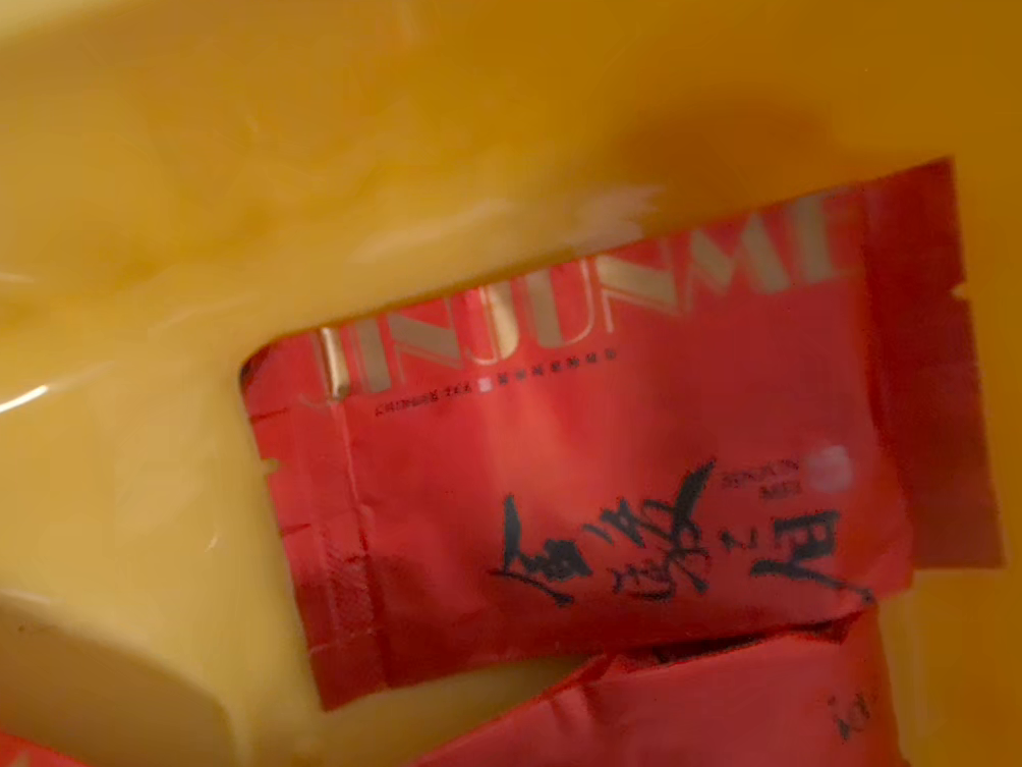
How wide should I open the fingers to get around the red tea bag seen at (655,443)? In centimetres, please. Approximately 5.2 cm.
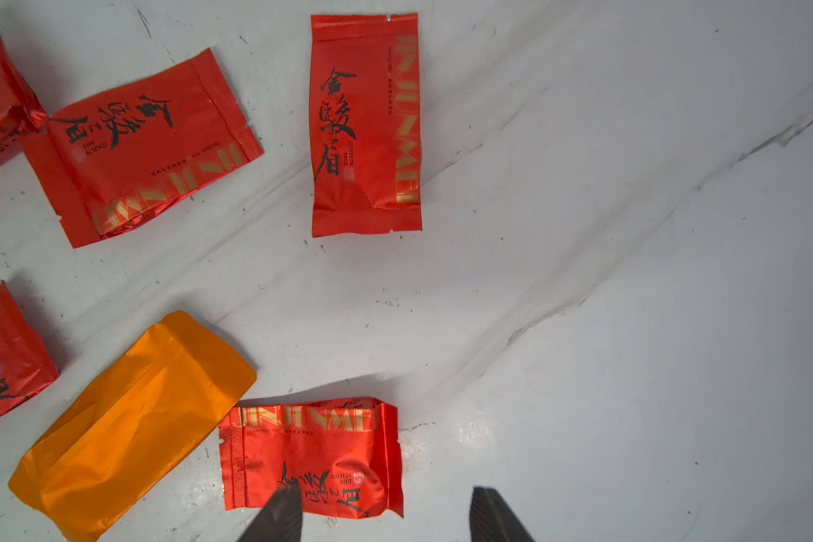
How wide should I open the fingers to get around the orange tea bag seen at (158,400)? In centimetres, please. Approximately 6.1 cm.
